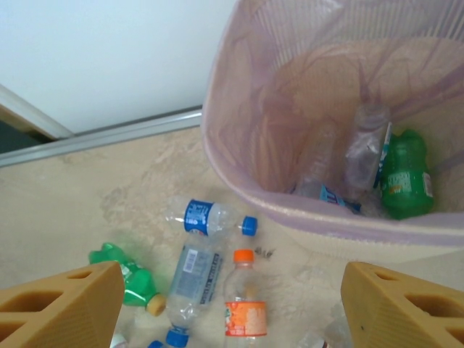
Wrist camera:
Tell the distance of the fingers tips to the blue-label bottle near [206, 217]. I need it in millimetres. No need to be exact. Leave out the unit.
360
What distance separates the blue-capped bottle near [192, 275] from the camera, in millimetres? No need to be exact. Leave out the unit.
421
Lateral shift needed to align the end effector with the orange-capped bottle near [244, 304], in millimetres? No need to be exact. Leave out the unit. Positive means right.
16
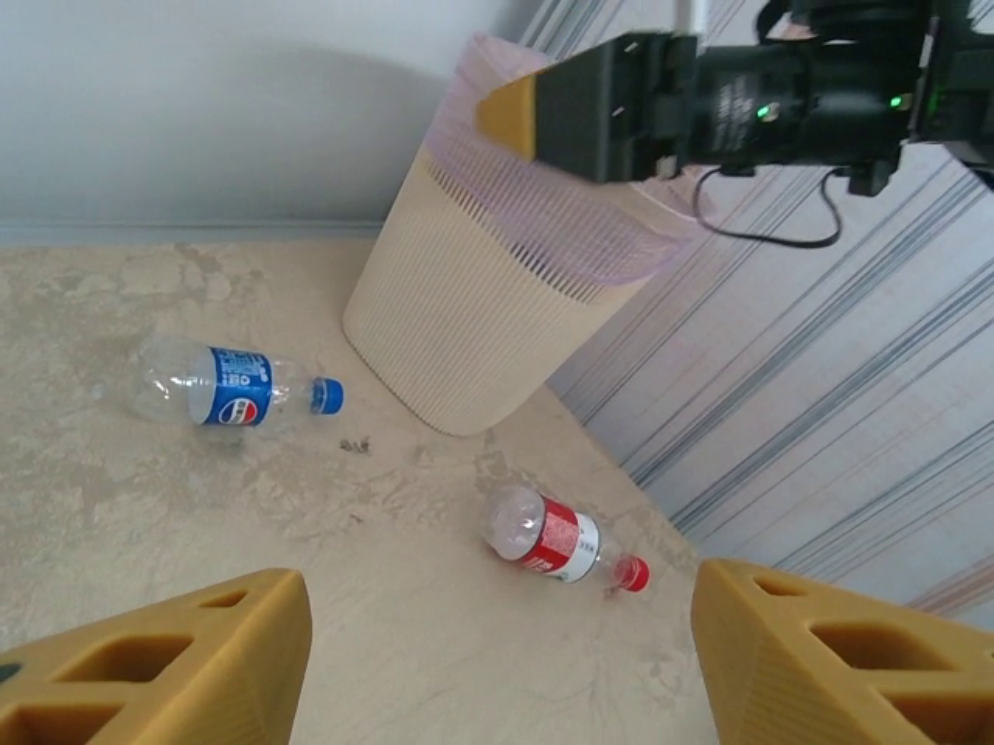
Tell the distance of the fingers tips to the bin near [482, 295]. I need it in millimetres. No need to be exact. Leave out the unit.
406
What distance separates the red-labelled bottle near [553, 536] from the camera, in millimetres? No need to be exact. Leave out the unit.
492
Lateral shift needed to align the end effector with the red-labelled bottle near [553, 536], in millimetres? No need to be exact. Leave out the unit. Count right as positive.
48
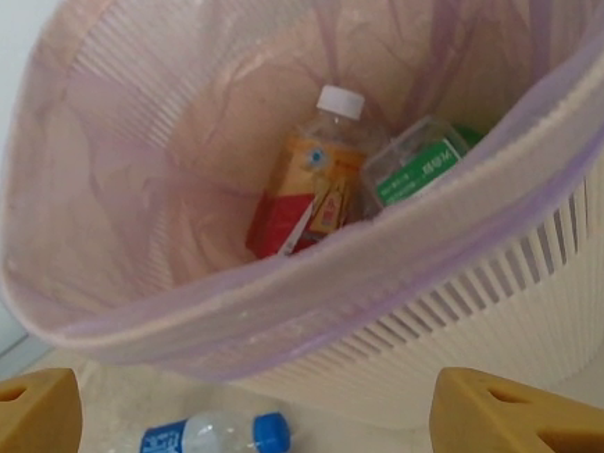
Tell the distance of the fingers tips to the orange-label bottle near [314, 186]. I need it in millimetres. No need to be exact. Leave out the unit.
267
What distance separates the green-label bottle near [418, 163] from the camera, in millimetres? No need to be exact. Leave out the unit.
339
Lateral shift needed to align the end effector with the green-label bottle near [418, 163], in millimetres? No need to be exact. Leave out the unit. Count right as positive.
99
